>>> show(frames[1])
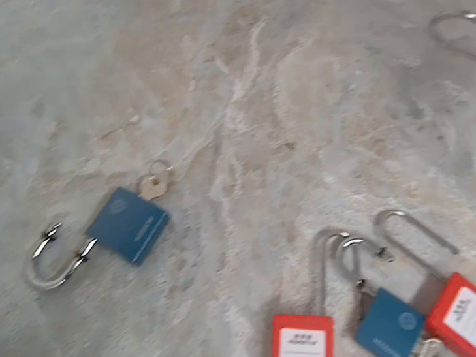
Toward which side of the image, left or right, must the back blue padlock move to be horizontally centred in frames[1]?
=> Right
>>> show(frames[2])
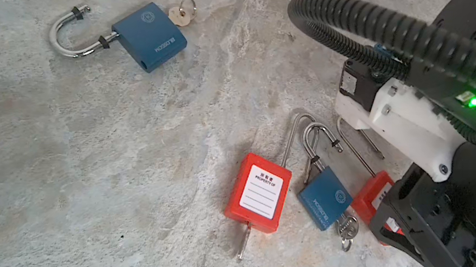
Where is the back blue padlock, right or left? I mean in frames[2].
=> Right
